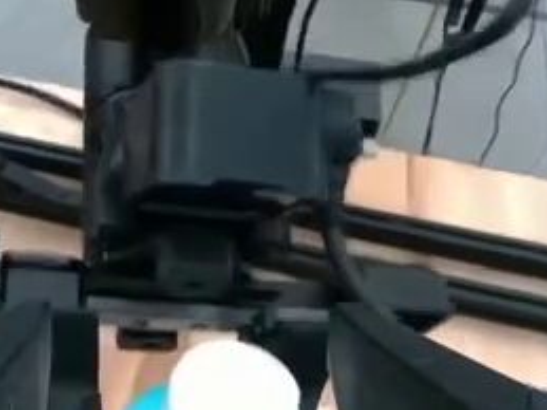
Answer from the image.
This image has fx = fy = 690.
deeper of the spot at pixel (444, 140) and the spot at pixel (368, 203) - the spot at pixel (444, 140)
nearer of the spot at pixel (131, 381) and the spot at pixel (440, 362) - the spot at pixel (440, 362)
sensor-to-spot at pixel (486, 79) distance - 245.7 cm
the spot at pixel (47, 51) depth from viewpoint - 214.8 cm
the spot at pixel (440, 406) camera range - 7.9 cm
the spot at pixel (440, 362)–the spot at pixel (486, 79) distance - 249.8 cm
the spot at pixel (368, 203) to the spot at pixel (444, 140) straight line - 164.4 cm
